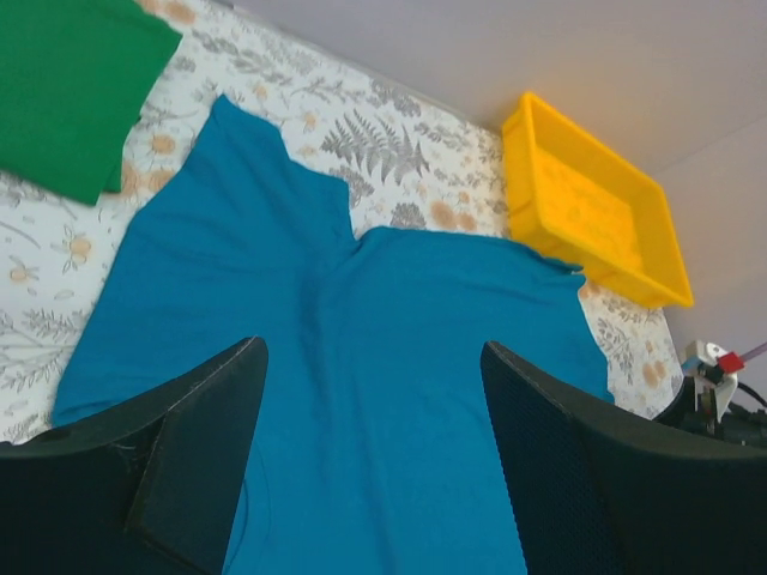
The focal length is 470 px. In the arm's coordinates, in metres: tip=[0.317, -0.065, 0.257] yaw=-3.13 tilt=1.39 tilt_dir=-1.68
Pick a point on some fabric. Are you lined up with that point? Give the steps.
Fabric: pixel (78, 83)
Spot straight below the gripper: (180, 447)
Error right in the image ≈ -0.132 m
Error up in the image ≈ 0.254 m
Image right, in the arm's axes = (cos(yaw), sin(yaw)) = (cos(-3.13), sin(-3.13)) = (-1.000, -0.012)
Image up, in the arm's axes = (-sin(yaw), cos(yaw)) = (0.012, -1.000)
Move = error right × image right + error up × image up = -0.132 × (-1.000, -0.012) + 0.254 × (0.012, -1.000) = (0.135, -0.252) m
New position = tip + move = (0.317, -0.065) + (0.135, -0.252) = (0.452, -0.317) m
Length of the move = √(0.135² + (-0.252)²) = 0.286 m
Lined up (within 0.02 m)? 0.286 ≥ 0.02, so no
